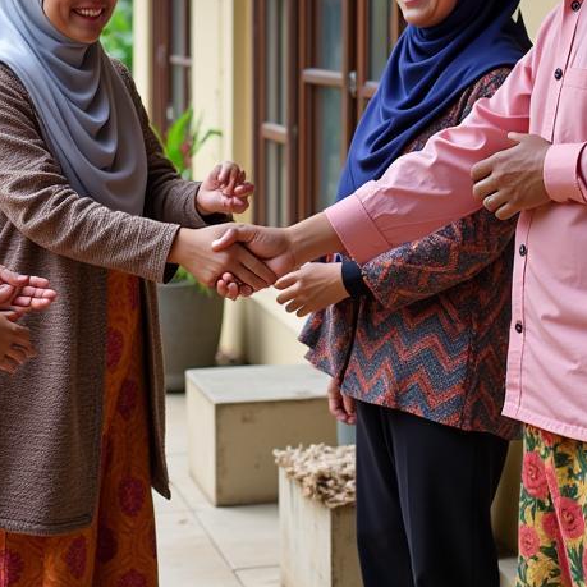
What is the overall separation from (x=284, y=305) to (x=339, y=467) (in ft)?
4.02

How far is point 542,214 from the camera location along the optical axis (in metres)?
2.51

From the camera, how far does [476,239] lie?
3012 mm

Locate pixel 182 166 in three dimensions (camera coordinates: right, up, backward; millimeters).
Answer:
(-583, 663, -7848)

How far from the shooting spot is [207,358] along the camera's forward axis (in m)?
7.33

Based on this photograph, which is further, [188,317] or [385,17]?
[188,317]

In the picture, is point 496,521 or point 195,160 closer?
point 496,521

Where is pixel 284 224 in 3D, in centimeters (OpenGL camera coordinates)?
(-4, 33, -726)

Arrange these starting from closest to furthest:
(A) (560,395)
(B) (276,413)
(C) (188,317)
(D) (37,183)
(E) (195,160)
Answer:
1. (A) (560,395)
2. (D) (37,183)
3. (B) (276,413)
4. (C) (188,317)
5. (E) (195,160)

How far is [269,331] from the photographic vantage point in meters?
7.03

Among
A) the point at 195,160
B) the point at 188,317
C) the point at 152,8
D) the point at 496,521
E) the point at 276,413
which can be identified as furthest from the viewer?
the point at 152,8

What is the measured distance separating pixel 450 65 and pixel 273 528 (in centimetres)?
252

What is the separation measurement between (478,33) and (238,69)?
4.88 m

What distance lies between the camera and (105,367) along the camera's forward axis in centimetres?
309

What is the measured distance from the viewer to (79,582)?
3.12 m

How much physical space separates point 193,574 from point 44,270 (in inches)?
77.8

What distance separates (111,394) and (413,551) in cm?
70

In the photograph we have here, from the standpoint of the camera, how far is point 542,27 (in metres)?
2.62

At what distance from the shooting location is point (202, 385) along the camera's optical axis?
5.56 metres

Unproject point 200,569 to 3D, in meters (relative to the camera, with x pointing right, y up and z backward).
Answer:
(-0.30, -0.87, -4.80)

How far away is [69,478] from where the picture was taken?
300 centimetres

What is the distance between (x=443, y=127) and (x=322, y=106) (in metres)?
3.61

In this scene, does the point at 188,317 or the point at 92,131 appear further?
the point at 188,317
